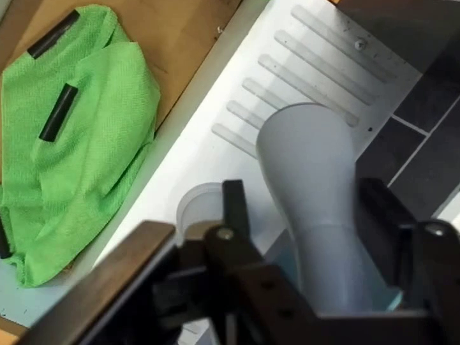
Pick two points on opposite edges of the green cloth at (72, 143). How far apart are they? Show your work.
True span ~ 22.8 cm
Edges: (53, 277), (93, 4)
Apparent span = sqrt((93 - 53)**2 + (277 - 4)**2) = 276 px
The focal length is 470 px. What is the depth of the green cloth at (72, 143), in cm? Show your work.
Depth = focal length * true span / apparent span = 470 * 22.8 / 276 = 38.8 cm
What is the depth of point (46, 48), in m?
0.357
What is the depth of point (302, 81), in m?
0.312
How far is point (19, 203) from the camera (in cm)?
38.4
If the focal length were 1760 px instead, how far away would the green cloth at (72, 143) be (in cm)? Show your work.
Depth = focal length * true span / apparent span = 1760 * 22.8 / 276 = 145.4 cm
